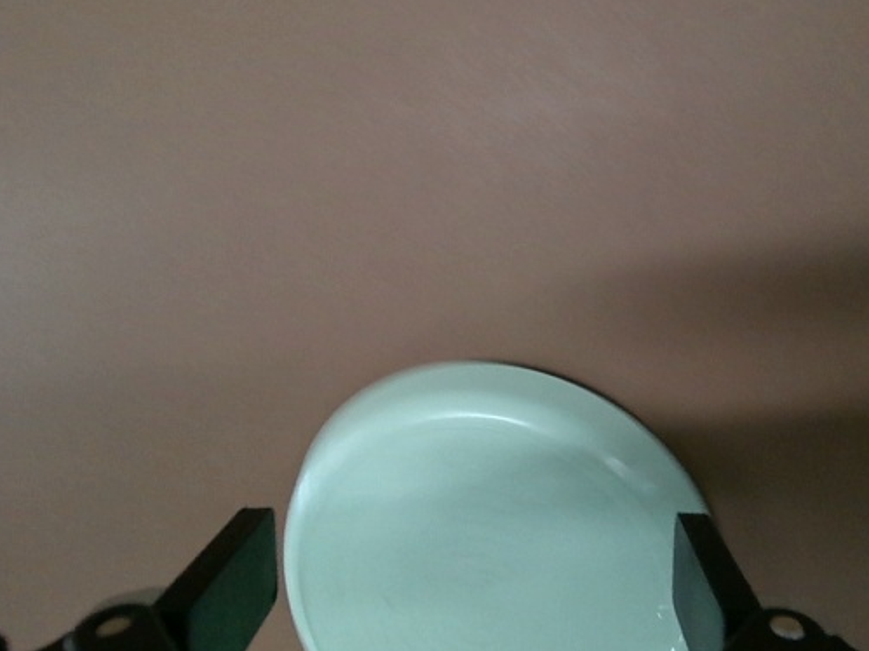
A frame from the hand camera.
**What's the remaining forward stroke to the plate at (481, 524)? Reply in plain English.**
It's 0.087 m.

